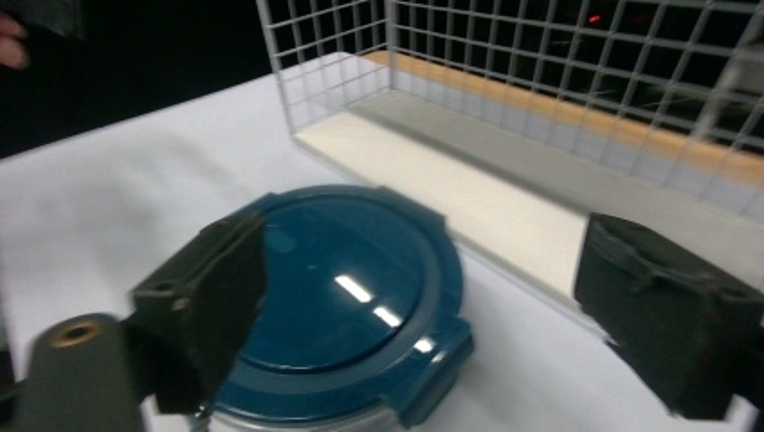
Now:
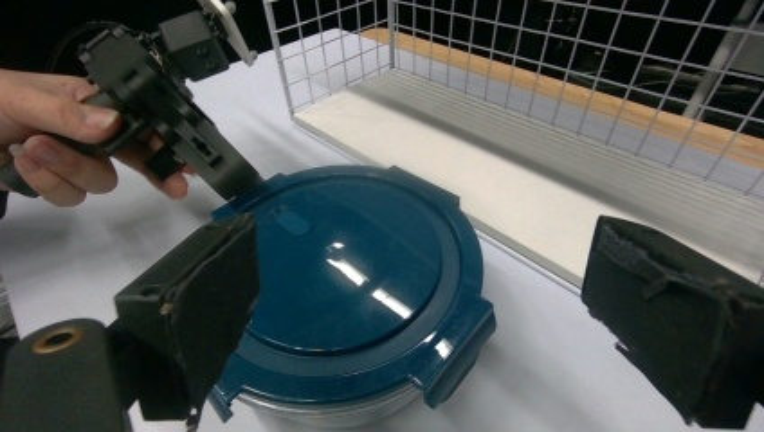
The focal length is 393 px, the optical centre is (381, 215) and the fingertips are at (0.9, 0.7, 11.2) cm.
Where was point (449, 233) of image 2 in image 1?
[431, 250]
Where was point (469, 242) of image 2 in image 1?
[450, 259]
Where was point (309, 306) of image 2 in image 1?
[290, 324]
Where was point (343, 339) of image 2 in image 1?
[323, 357]
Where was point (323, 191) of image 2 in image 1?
[311, 210]
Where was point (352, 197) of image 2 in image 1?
[338, 216]
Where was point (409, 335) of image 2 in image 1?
[386, 354]
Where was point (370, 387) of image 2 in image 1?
[346, 406]
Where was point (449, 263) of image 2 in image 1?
[430, 281]
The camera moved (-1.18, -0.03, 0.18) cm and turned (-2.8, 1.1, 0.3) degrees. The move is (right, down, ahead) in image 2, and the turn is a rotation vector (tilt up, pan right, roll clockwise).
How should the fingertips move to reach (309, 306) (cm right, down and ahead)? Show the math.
Same point in image 1: (290, 324)
Lens distortion: small
With the camera's turn undone = (290, 324) rotated by (2.8, -1.1, -0.3) degrees = (284, 305)
Parallax in x = 284 - 309 = -25 px
Pixels from centre = 284 - 381 = -97 px
Depth = (focal length * move right - pixels from centre * move ahead) / parallax = (393 * (-1.18) - (-97) * 0.18) / (-25) = (-463.74 - (-17.46)) / (-25) = -446.28 / (-25) = 17.9 cm
Right of the camera = (x - centre x) * depth / focal length = (309 - 381) * 17.9 / 393 = -3.3 cm
Down from the camera = (y - centre y) * depth / focal length = (306 - 215) * 17.9 / 393 = 4.1 cm
From the fingertips = (right, down, depth) - fingertips = (-3.3, 4.1, 17.9) - (0.9, 0.7, 11.2) = (-4.2, 3.4, 6.7) cm
If I closed now, would that point be between the fingertips? no
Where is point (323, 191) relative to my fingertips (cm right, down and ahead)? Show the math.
Same point in image 1: (311, 210)
Lens distortion: small
With the camera's turn undone = (311, 210) rotated by (2.8, -1.1, -0.3) degrees = (303, 191)
Parallax in x = 303 - 323 = -20 px
Pixels from centre = 303 - 381 = -78 px
Depth = (focal length * move right - pixels from centre * move ahead) / parallax = (393 * (-1.18) - (-78) * 0.18) / (-20) = (-463.74 - (-14.04)) / (-20) = -449.7 / (-20) = 22.5 cm
Right of the camera = (x - centre x) * depth / focal length = (323 - 381) * 22.5 / 393 = -3.3 cm
Down from the camera = (y - centre y) * depth / focal length = (191 - 215) * 22.5 / 393 = -1.4 cm
From the fingertips = (right, down, depth) - fingertips = (-3.3, -1.4, 22.5) - (0.9, 0.7, 11.2) = (-4.2, -2.1, 11.3) cm
If I closed now, would that point be between the fingertips? no
